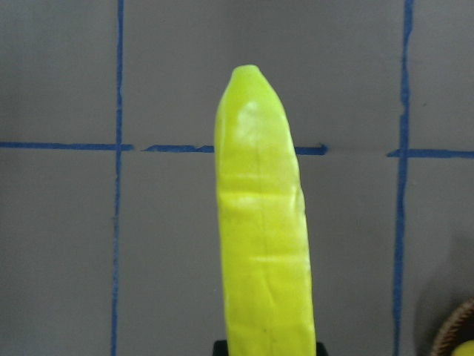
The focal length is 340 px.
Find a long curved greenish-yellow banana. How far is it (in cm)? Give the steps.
Pixel: (261, 200)
Endpoints: (218, 214), (303, 208)
Span in the image = √((303 - 218)² + (214 - 208)²) = 85 px
Physical span ≈ 3.1 cm
Distance = focal length × physical span / span in the image = 340 × 3.1 / 85 = 12.4 cm
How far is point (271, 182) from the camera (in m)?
0.122
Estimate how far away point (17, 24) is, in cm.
58.3
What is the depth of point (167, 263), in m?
0.502
